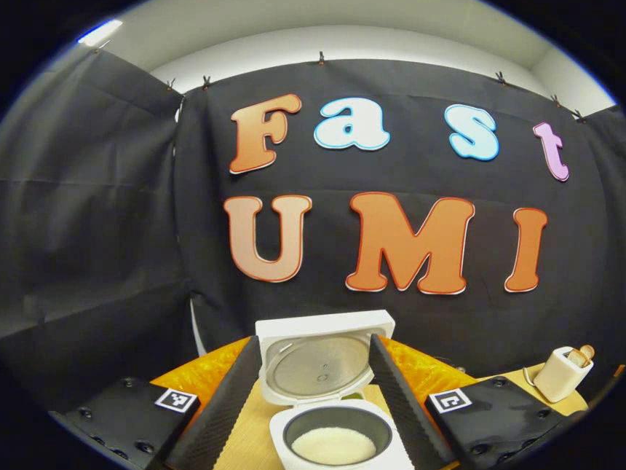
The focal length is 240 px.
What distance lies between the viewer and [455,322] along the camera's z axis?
56.3 centimetres

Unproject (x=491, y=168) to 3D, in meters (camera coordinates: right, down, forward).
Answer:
(0.547, -0.238, 0.531)

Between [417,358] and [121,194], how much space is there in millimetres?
863

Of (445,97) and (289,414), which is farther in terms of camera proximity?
(445,97)

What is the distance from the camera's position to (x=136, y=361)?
1.615 ft

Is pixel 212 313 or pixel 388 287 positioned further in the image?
pixel 212 313

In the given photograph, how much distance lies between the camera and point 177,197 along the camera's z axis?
0.817 metres

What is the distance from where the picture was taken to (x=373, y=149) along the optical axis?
0.631m

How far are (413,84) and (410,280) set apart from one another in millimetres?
742

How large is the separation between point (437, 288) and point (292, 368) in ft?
1.567

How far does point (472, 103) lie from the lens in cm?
53.6

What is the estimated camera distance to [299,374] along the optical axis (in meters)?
0.325

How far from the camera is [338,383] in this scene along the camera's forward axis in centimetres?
35.8

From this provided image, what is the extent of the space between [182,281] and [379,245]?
0.751 meters

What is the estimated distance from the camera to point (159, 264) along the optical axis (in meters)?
0.709

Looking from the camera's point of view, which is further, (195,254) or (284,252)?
(195,254)

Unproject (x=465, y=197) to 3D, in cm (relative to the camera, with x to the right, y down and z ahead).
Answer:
(43.8, -12.8, 55.9)
